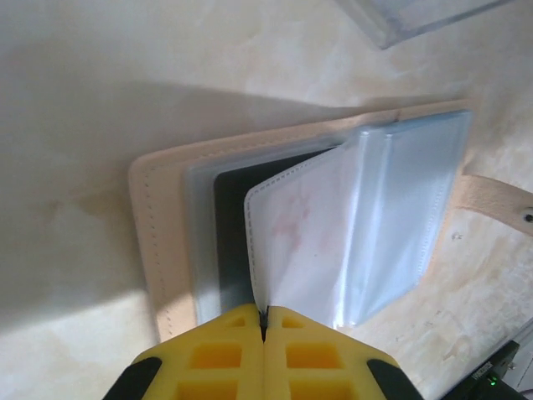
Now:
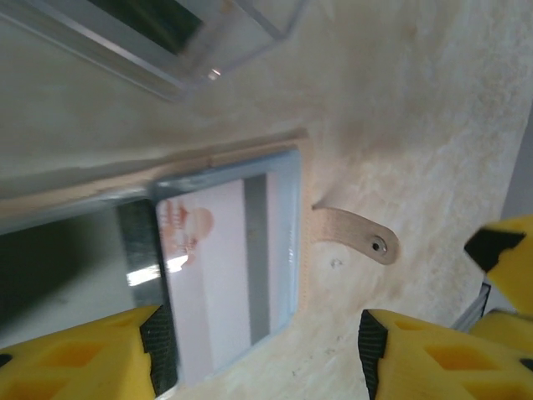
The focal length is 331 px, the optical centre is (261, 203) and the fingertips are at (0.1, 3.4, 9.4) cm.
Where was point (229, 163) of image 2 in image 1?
[412, 118]
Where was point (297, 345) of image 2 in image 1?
[406, 312]
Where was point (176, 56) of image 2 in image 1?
out of view
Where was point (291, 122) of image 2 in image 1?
[459, 83]
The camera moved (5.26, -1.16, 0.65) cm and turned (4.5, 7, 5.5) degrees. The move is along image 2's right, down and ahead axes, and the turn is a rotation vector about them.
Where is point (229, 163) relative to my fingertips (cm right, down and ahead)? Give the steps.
Match in image 1: (412, 118)
Lens distortion: small
Without the rotation = (412, 118) rotated by (-4.5, -7, -5.5) degrees = (356, 137)
Shift in x = 356 - 229 = 127 px
Pixels from centre = 356 - 261 = 95 px
Depth = (focal length · move right - pixels from centre · move ahead) / shift = (331 · 5.26 - 95 · 0.65) / 127 = (1741.06 - 61.75) / 127 = 1679.31 / 127 = 13.2 cm
Right of the camera = (x - centre x) · depth / focal length = (229 - 261) · 13.2 / 331 = -1.3 cm
Down from the camera = (y - centre y) · depth / focal length = (163 - 203) · 13.2 / 331 = -1.6 cm
Offset = (right, down, depth) - fingertips = (-1.3, -1.6, 13.2) - (0.1, 3.4, 9.4) = (-1.4, -5.0, 3.8) cm
Would closing now pinch that exact spot? no
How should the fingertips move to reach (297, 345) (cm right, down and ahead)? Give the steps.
Match in image 1: (406, 312)
Lens distortion: small
Without the rotation = (406, 312) rotated by (-4.5, -7, -5.5) degrees = (374, 323)
Shift in x = 374 - 297 = 77 px
Pixels from centre = 374 - 261 = 113 px
Depth = (focal length · move right - pixels from centre · move ahead) / shift = (331 · 5.26 - 113 · 0.65) / 77 = (1741.06 - 73.45) / 77 = 1667.61 / 77 = 21.7 cm
Right of the camera = (x - centre x) · depth / focal length = (297 - 261) · 21.7 / 331 = 2.4 cm
Down from the camera = (y - centre y) · depth / focal length = (345 - 203) · 21.7 / 331 = 9.3 cm
Offset = (right, down, depth) - fingertips = (2.4, 9.3, 21.7) - (0.1, 3.4, 9.4) = (2.3, 5.9, 12.3) cm
Would closing now pinch that exact spot? no
